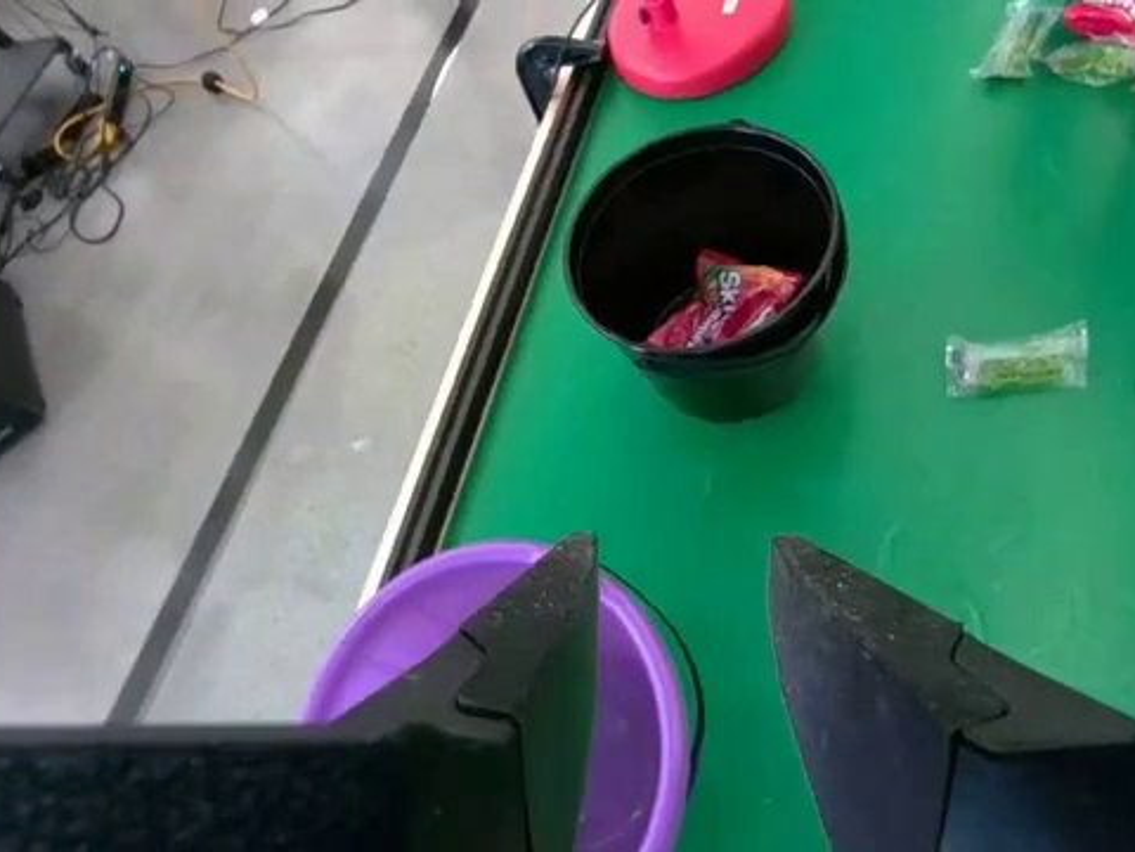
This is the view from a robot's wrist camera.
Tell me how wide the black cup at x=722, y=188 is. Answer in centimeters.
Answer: That'd be about 14.4 cm.
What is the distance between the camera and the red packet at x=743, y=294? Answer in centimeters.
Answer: Roughly 45.9 cm from the viewpoint.
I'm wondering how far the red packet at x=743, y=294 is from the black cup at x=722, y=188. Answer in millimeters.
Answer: 64 mm
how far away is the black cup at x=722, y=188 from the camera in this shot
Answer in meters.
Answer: 0.454 m from the camera.
